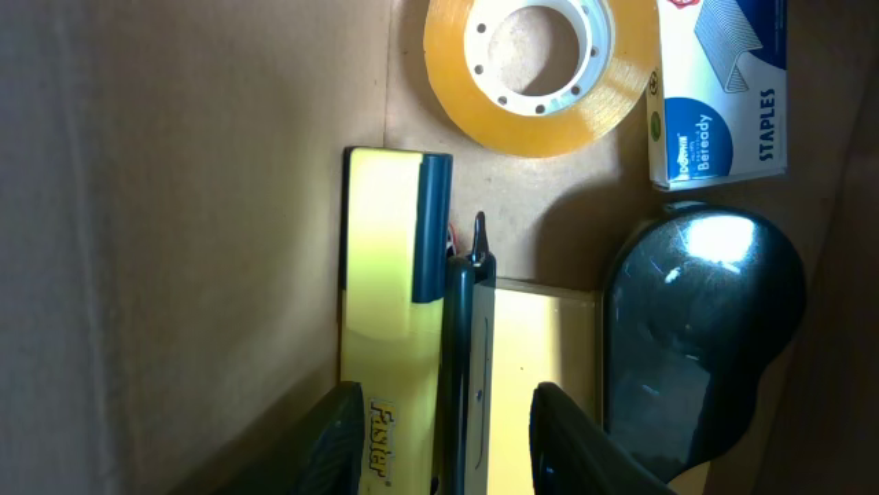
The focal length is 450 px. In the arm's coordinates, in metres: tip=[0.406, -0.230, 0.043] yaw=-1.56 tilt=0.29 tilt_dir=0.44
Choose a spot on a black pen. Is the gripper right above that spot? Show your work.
Black pen: pixel (462, 330)
Going straight down, the gripper lands at: (447, 370)
Error right in the picture ≈ 0.003 m
Error up in the picture ≈ 0.011 m
Picture right, in the arm's axes = (cos(yaw), sin(yaw)) = (cos(-1.56), sin(-1.56)) = (0.011, -1.000)
Picture up, in the arm's axes = (-sin(yaw), cos(yaw)) = (1.000, 0.011)
Move = error right * picture right + error up * picture up = 0.003 * (0.011, -1.000) + 0.011 * (1.000, 0.011) = (0.011, -0.003) m
Goal = tip + move = (0.406, -0.230) + (0.011, -0.003) = (0.417, -0.233) m
Distance to move = sqrt(0.011^2 + (-0.003)^2) = 0.011 m
Lined up (within 0.02 m)? 0.011 < 0.02, so yes
